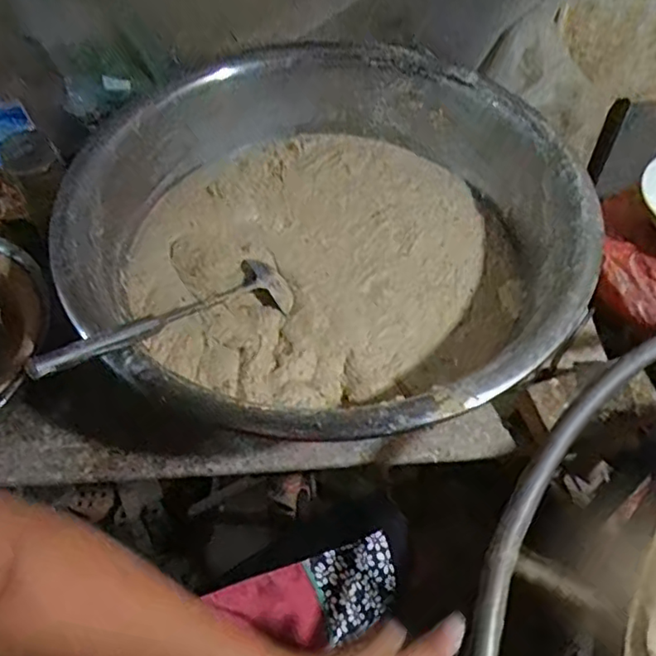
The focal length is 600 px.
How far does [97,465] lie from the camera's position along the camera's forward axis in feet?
2.197

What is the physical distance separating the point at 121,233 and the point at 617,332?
2.142ft

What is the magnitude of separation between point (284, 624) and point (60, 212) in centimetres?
48.6

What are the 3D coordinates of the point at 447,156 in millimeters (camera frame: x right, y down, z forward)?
(175, -250, 871)

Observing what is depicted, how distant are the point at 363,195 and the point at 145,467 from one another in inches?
17.94

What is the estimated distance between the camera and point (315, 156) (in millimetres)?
876

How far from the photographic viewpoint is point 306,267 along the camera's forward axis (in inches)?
30.28

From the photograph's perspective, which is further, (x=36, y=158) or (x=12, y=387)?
(x=36, y=158)

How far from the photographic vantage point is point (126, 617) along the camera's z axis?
1.095ft

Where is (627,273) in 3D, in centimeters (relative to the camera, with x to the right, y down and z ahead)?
(38.2, -6.9, 76.0)

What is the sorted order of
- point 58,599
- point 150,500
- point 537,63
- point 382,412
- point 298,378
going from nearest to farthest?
1. point 58,599
2. point 382,412
3. point 298,378
4. point 537,63
5. point 150,500

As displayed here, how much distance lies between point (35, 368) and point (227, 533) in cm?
89.7

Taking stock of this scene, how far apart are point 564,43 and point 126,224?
0.670m

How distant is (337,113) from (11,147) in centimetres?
44.7

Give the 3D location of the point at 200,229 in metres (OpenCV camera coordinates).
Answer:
(-0.166, -0.127, 0.774)

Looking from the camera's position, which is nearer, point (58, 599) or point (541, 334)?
point (58, 599)

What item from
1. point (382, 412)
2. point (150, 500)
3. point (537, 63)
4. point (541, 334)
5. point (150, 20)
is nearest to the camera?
point (382, 412)

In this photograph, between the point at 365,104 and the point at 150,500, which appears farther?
the point at 150,500

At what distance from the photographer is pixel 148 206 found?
80.9 cm

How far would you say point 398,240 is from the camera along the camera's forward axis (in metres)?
0.790

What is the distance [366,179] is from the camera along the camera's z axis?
85.1 centimetres

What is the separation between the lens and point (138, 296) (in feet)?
2.351

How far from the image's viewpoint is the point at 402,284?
2.455 ft
